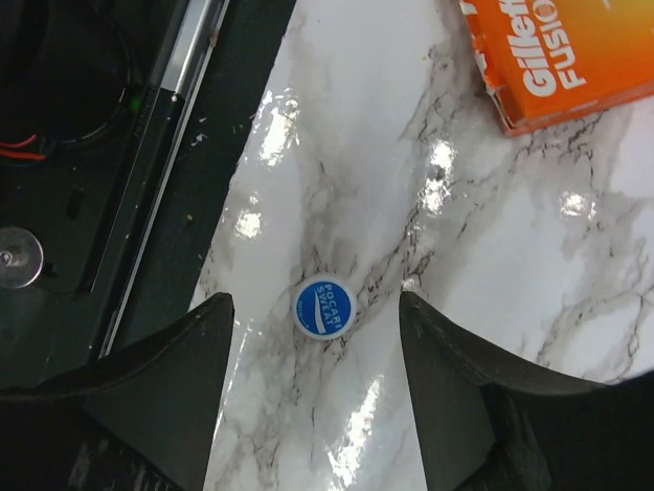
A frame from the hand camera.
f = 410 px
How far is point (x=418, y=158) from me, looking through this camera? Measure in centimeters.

around 19.9 centimeters

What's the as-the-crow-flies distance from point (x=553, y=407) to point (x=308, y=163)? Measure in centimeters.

around 17.0 centimeters

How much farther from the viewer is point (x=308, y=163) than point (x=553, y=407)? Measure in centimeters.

around 15.7 centimeters

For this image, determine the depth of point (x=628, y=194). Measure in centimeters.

around 19.4 centimeters

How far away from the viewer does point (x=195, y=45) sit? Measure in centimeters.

around 20.5 centimeters

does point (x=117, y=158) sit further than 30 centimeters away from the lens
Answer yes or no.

no

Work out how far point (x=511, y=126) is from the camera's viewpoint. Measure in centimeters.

around 18.3 centimeters

